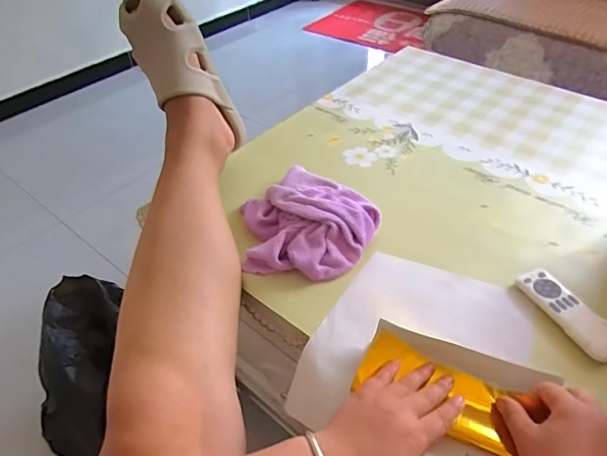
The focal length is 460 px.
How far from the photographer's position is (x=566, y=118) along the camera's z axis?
2.786 feet

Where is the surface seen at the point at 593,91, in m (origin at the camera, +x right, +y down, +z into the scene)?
(0.782, -0.369, 1.239)

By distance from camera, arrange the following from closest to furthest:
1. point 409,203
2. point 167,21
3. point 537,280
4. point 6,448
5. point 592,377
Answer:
point 592,377 < point 537,280 < point 167,21 < point 409,203 < point 6,448

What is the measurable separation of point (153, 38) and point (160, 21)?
25 millimetres

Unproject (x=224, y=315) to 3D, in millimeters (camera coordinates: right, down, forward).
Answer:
(-91, 101, 530)

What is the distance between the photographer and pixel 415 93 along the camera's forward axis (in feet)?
3.083

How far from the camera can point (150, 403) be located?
1.445ft

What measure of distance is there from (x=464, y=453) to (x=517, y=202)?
39.6cm

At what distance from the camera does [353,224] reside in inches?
23.58

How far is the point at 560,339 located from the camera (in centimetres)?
50.5

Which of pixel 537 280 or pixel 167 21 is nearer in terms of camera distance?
pixel 537 280

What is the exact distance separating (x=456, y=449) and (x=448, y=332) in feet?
0.443

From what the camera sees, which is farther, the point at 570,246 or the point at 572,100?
the point at 572,100

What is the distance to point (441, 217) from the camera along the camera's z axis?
67.1cm

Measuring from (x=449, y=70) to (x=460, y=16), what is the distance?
0.586 metres

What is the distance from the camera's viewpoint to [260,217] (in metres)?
0.630

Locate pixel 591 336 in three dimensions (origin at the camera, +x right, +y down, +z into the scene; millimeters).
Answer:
(305, 115, 486)

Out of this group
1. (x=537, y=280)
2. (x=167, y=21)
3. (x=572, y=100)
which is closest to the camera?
(x=537, y=280)

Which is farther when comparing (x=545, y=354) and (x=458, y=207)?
(x=458, y=207)

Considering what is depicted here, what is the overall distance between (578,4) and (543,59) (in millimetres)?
365

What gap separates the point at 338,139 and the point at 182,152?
0.302m

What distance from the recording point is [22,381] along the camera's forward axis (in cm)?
130.6

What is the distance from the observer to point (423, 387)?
44.7cm
